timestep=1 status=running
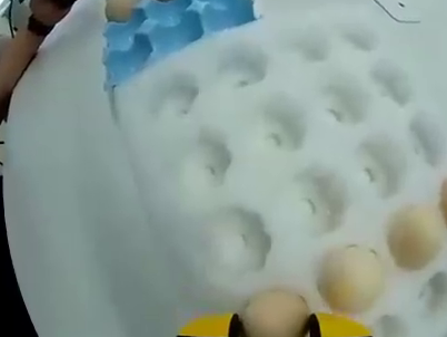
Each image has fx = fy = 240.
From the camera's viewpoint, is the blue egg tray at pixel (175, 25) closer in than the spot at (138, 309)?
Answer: No
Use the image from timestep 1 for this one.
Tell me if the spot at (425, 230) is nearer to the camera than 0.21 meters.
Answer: Yes
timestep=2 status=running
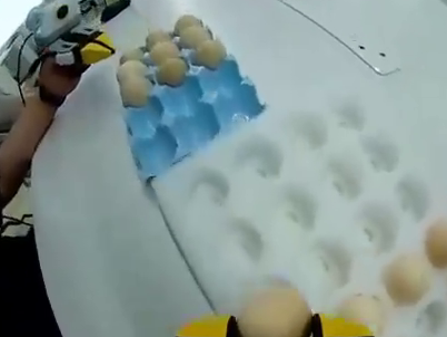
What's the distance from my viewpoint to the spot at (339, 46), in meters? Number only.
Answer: 0.291
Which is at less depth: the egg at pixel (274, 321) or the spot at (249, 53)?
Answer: egg at pixel (274, 321)
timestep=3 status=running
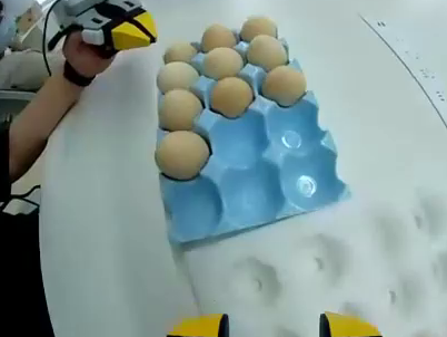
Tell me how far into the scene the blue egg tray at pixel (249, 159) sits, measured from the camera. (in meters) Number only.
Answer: 0.193
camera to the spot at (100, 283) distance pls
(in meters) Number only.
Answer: 0.208
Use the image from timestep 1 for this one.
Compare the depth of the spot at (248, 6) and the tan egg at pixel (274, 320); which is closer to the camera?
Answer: tan egg at pixel (274, 320)
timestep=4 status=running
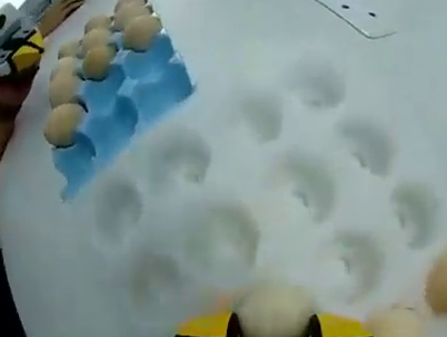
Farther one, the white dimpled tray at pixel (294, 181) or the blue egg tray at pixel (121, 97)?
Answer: blue egg tray
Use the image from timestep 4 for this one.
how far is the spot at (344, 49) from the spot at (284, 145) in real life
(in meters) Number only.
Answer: 0.139
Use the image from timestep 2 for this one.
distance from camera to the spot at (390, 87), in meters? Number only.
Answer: 0.245
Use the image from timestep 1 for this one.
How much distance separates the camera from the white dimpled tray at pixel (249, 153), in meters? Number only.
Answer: 0.139
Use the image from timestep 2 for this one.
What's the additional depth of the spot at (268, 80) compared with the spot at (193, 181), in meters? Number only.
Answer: 0.069
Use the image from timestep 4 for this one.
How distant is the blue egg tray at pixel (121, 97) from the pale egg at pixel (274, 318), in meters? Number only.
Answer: 0.187
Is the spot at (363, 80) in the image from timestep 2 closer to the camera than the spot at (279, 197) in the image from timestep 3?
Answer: No
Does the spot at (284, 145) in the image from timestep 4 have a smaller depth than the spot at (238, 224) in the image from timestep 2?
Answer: Yes
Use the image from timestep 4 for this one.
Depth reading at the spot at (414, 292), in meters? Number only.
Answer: 0.088
